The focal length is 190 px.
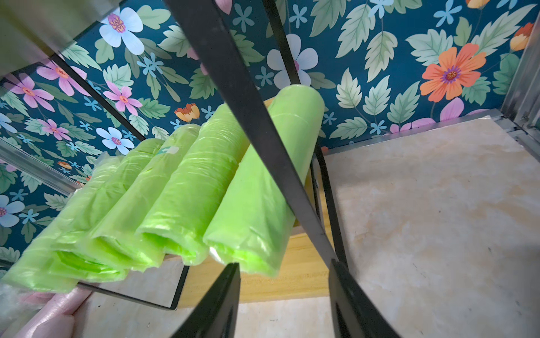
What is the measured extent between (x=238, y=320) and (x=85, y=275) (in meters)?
0.194

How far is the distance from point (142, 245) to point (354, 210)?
0.282 m

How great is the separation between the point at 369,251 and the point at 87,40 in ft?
1.873

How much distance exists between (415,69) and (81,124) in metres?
0.744

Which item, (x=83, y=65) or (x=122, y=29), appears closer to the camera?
(x=122, y=29)

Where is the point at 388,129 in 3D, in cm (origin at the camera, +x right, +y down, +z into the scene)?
(22.9, -6.9, 39.4)

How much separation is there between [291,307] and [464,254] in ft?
0.721

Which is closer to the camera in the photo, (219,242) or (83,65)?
(219,242)

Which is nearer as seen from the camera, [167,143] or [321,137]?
[167,143]

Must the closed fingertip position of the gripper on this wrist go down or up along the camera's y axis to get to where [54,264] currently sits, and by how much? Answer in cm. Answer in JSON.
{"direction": "down", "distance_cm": 2.4}

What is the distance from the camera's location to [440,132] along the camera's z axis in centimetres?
33.7

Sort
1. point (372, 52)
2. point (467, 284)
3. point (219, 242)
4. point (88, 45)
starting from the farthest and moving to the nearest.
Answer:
point (88, 45) → point (372, 52) → point (467, 284) → point (219, 242)

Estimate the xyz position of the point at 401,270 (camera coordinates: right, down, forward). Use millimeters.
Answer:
(153, 123, 235)

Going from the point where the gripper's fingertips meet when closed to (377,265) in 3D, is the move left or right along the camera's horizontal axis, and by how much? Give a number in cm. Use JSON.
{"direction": "right", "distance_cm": 12.8}

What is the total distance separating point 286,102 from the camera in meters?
0.162

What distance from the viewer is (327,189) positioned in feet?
1.123

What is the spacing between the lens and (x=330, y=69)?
33.2 cm

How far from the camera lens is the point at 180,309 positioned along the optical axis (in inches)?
12.62

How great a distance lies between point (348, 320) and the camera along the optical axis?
6.4cm

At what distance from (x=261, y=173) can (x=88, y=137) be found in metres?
0.636

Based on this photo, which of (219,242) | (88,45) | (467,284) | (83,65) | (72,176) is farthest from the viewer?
(72,176)

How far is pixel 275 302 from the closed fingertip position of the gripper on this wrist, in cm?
21.7

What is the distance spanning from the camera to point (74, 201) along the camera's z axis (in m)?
0.198

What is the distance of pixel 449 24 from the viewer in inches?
10.72

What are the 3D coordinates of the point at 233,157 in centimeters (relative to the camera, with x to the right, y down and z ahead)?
(-3.9, -0.7, 16.5)

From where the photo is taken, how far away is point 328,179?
0.357 metres

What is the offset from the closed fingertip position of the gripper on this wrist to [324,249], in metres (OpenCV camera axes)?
(0.035, 0.011, 0.052)
